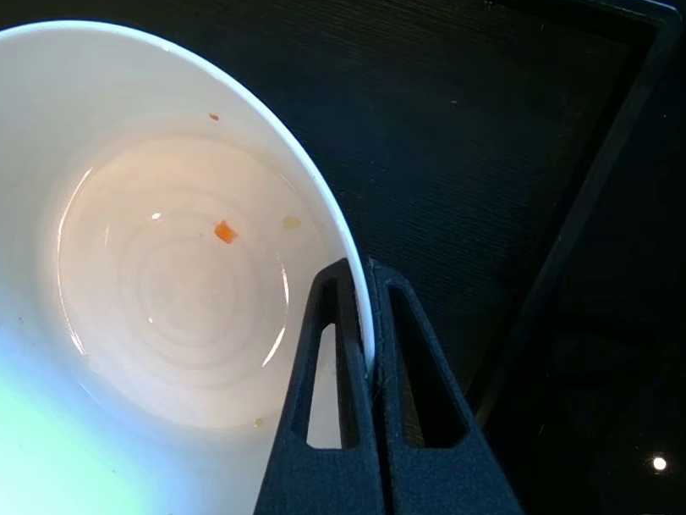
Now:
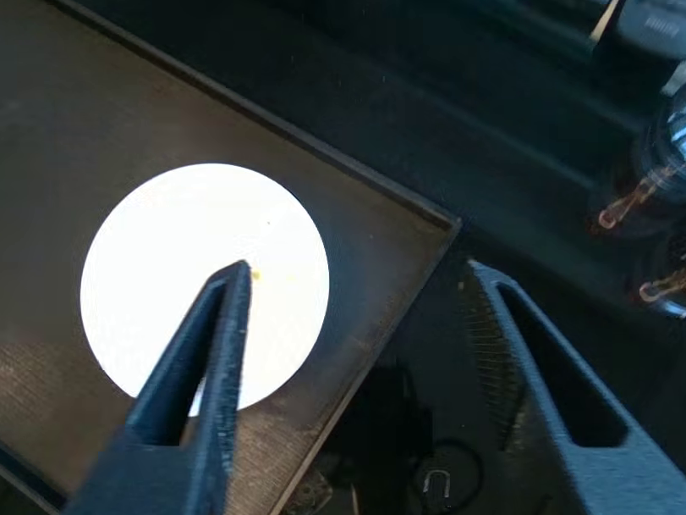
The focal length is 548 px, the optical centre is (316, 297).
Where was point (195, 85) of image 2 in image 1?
out of view
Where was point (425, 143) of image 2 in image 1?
out of view
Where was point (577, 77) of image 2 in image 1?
out of view
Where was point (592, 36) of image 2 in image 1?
out of view
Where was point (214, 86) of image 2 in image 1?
out of view
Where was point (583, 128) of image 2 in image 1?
out of view
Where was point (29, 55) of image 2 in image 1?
out of view
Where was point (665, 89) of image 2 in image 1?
out of view
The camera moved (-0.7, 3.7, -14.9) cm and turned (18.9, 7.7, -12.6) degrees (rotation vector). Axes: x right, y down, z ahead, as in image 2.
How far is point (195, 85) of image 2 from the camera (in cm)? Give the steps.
Match in image 1: out of view, so can't triangulate
Estimated depth ≈ 33.5 cm
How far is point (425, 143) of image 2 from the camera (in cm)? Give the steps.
Match in image 1: out of view, so can't triangulate
Estimated depth ≈ 32.3 cm
